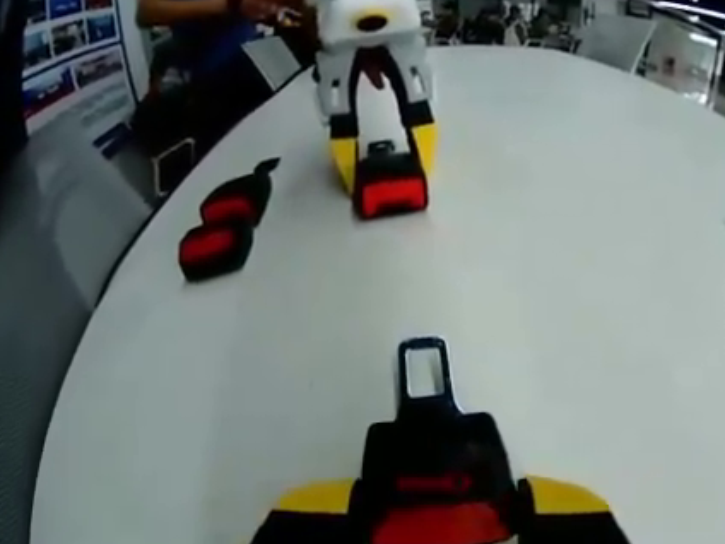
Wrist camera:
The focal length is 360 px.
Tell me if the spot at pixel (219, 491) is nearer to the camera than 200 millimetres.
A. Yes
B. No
A
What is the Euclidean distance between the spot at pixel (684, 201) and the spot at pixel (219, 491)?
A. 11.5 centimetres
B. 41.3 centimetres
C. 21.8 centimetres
B
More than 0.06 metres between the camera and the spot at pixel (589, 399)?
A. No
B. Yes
B
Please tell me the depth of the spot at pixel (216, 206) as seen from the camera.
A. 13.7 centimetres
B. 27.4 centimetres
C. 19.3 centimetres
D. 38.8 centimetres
B
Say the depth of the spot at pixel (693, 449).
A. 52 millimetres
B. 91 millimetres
B
